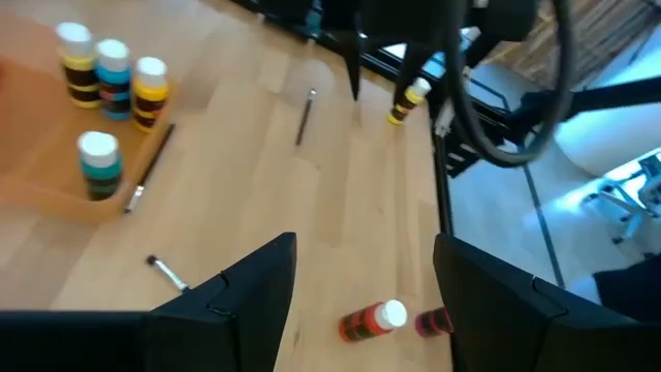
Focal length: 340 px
[INFO] the translucent orange tray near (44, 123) left or right of hand: left
[INFO] distance from camera to the translucent orange tray: 38 centimeters
